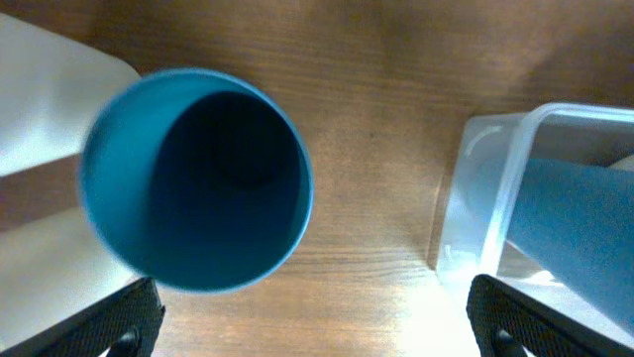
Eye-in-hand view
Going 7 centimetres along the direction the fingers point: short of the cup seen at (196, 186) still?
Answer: Yes.
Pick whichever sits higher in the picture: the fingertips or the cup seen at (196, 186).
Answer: The cup seen at (196, 186).
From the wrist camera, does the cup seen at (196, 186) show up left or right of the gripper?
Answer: Left.
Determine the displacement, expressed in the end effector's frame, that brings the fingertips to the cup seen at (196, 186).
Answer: Left: 8.6 centimetres, down: 3.3 centimetres, forward: 13.2 centimetres.
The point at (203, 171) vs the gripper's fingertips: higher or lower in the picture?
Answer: Higher.
